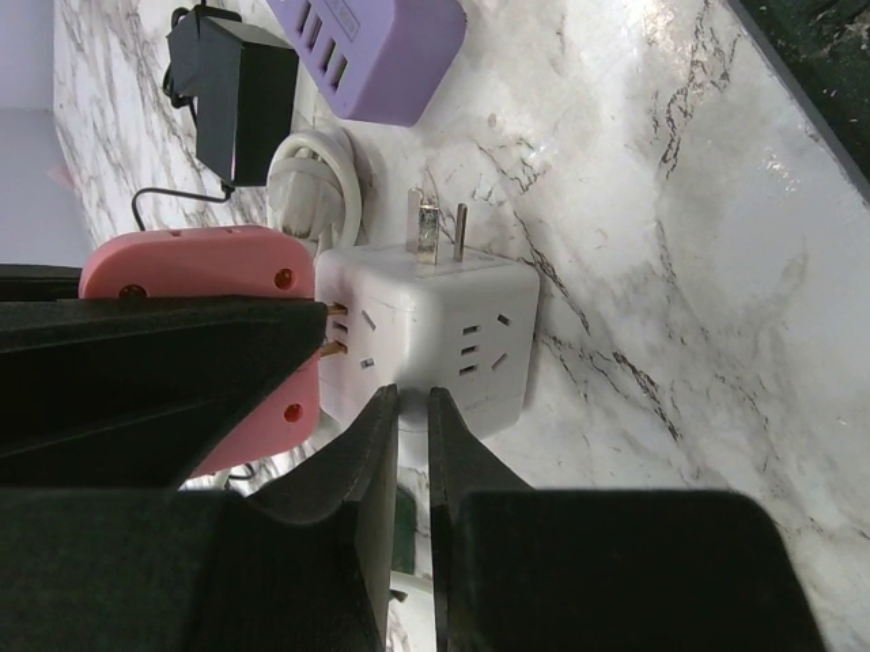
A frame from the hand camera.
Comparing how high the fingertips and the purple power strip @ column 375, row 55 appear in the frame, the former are lower.
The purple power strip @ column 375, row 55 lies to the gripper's left.
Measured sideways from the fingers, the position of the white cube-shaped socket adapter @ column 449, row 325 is 9 millimetres to the right.
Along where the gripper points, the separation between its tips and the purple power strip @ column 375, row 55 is 98 millimetres.
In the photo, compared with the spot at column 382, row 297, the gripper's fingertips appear lower.
